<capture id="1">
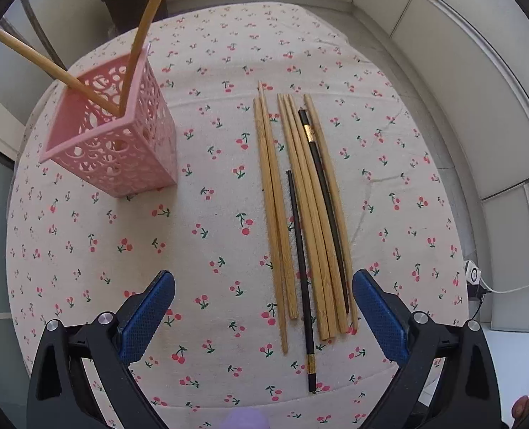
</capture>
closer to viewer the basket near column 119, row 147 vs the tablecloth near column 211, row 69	The basket
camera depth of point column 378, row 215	18.8cm
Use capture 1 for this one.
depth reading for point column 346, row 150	20.2cm
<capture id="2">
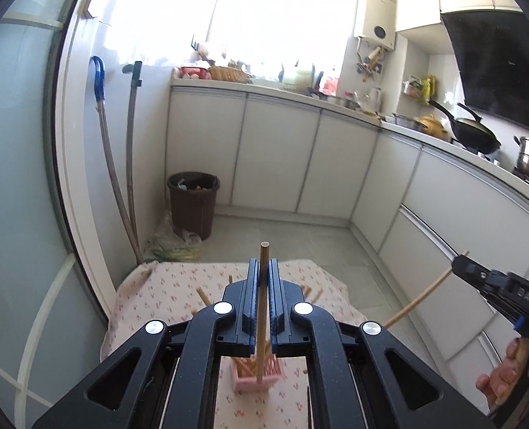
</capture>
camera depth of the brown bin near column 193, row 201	93.1cm
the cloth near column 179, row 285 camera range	49.9cm
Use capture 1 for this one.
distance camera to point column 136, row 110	9.0cm
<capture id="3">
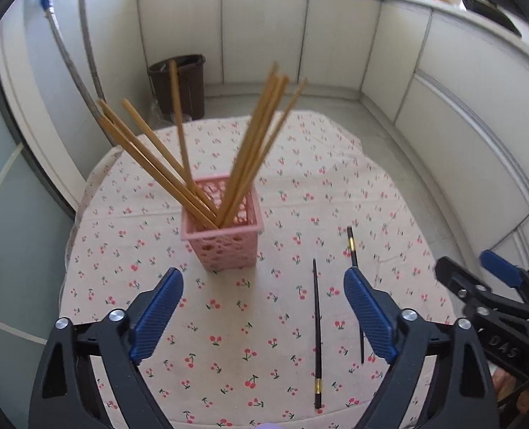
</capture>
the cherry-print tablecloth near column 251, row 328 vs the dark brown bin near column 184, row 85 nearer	The cherry-print tablecloth
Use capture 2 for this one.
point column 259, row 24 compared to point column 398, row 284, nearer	Point column 398, row 284
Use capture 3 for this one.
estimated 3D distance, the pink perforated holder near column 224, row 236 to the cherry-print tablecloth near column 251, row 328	11.7cm
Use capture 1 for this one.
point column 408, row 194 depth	19.6cm
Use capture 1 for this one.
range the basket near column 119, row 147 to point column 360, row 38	105.8cm
